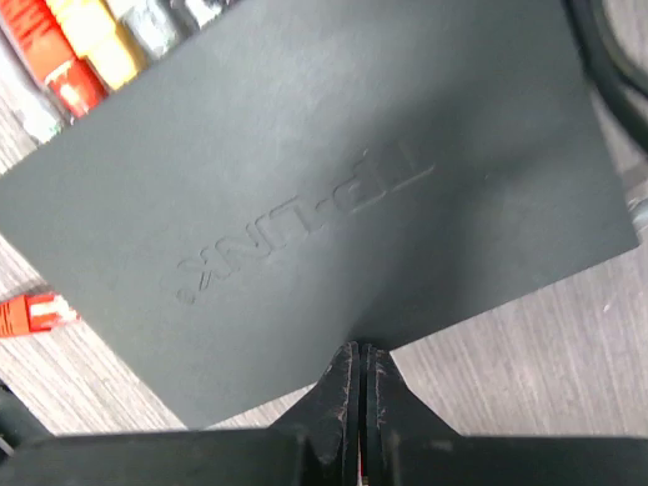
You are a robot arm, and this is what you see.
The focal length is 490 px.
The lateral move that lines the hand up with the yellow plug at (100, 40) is 6.7 centimetres left.
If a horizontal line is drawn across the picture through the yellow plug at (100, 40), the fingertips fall below it.
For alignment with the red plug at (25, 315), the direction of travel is left.
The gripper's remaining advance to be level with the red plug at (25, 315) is 2.2 centimetres.
